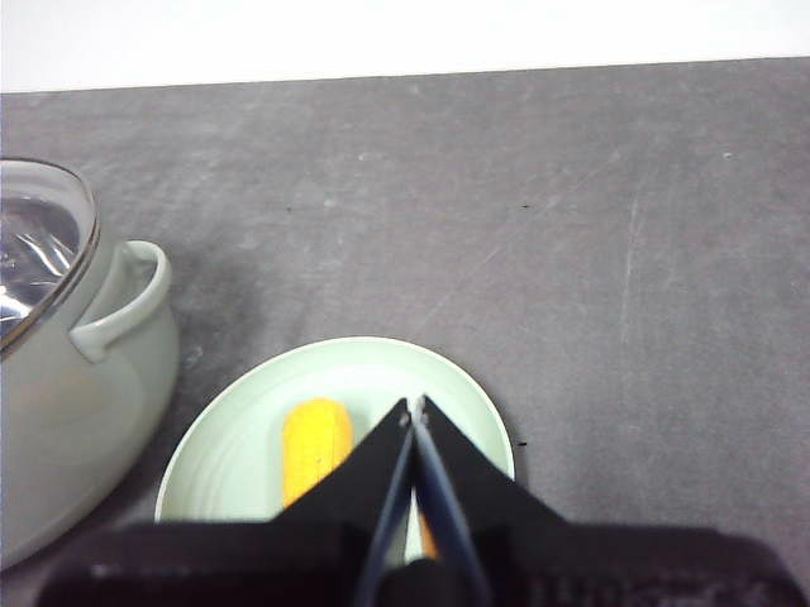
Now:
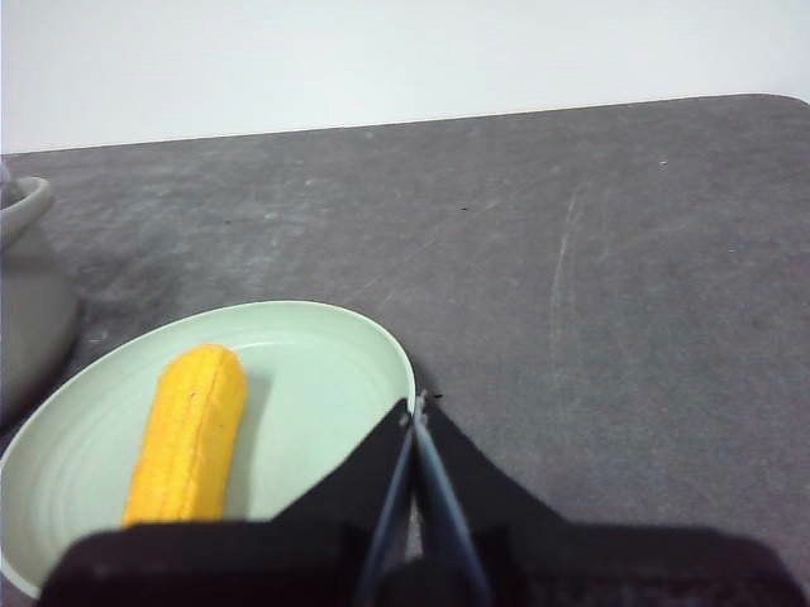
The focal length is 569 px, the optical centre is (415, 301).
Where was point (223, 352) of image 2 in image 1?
[335, 409]
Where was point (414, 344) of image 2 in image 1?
[495, 382]
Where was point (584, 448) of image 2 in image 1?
[658, 510]
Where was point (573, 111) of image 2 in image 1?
[630, 69]
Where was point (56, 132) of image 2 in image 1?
[83, 70]
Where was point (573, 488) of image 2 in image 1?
hidden
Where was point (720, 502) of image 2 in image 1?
hidden
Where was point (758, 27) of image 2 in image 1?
out of view
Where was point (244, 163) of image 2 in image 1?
[290, 125]
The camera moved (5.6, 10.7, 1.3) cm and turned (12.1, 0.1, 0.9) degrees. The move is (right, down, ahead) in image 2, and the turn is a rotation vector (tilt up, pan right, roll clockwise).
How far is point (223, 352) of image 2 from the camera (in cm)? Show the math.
Match in image 1: (335, 409)
Lens distortion: small
Corrected for the turn = (335, 409) rotated by (-12.1, -0.1, -0.9) degrees = (331, 542)
Shift in y = 542 - 352 = 190 px
Pixels from centre = 542 - 301 = 241 px
Depth = (focal length · move down - pixels from centre · move ahead) / shift = (569 · 10.7 - 241 · 1.3) / 190 = (6088.3 - 313.3) / 190 = 5775 / 190 = 30.4 cm
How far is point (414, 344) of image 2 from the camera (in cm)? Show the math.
Match in image 1: (495, 382)
Lens distortion: small
Corrected for the turn = (495, 382) rotated by (-12.1, -0.1, -0.9) degrees = (501, 509)
Shift in y = 509 - 344 = 165 px
Pixels from centre = 509 - 301 = 208 px
Depth = (focal length · move down - pixels from centre · move ahead) / shift = (569 · 10.7 - 208 · 1.3) / 165 = (6088.3 - 270.4) / 165 = 5817.9 / 165 = 35.3 cm
